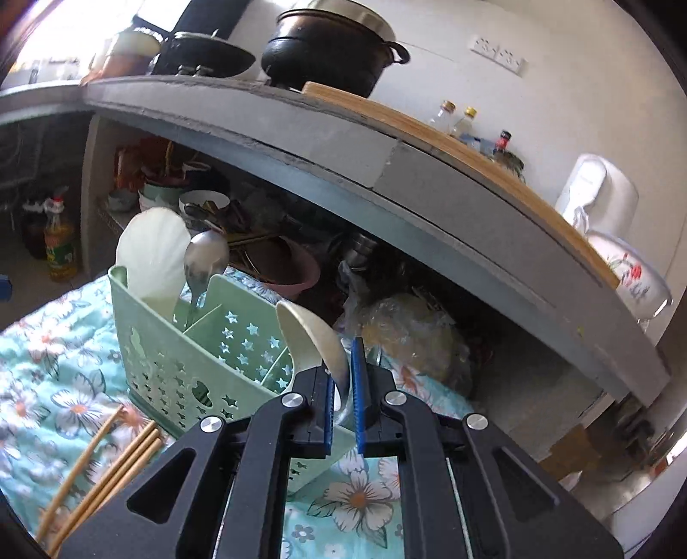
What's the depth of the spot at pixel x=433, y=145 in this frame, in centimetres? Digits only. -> 20.9
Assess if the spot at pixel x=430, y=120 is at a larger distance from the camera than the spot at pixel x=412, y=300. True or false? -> true
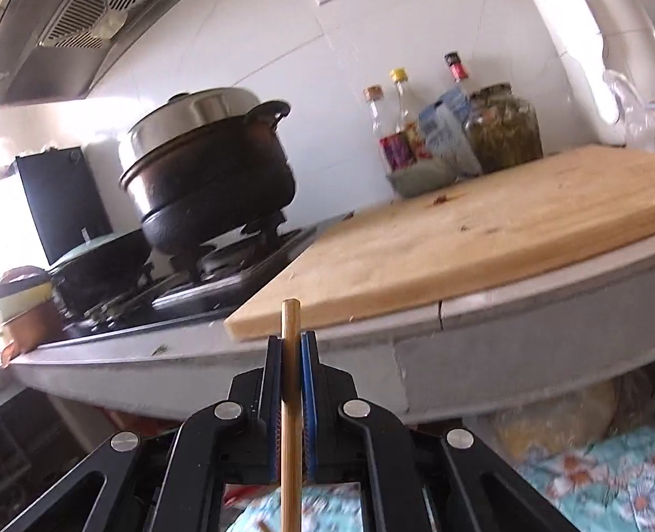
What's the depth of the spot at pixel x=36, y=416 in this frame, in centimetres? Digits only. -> 88.4
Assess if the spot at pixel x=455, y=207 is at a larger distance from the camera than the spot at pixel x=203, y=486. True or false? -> true
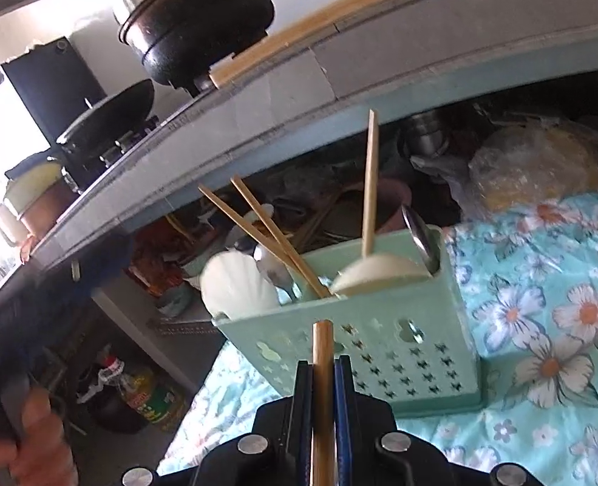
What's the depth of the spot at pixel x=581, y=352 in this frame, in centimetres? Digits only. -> 22.1
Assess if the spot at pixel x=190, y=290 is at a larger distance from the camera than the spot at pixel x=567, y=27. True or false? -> true
